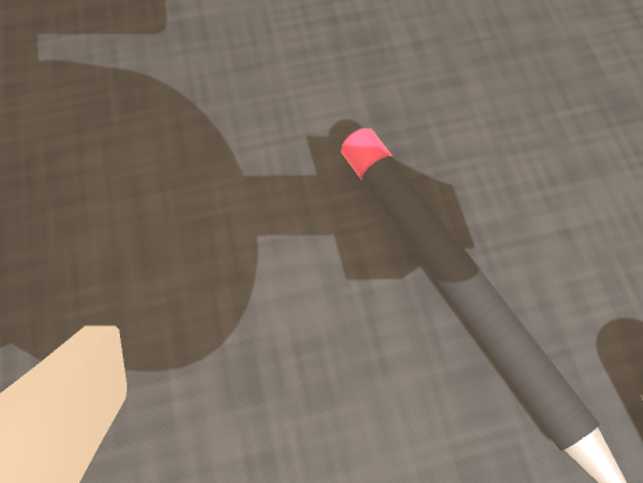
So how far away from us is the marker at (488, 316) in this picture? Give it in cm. Approx. 16.2 cm
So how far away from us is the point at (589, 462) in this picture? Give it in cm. Approx. 14.9 cm
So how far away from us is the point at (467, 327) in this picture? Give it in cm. Approx. 17.3 cm
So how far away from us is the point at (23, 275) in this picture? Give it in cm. Approx. 18.6 cm
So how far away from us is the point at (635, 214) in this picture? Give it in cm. Approx. 18.5 cm
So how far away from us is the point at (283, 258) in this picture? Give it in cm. Approx. 18.5 cm
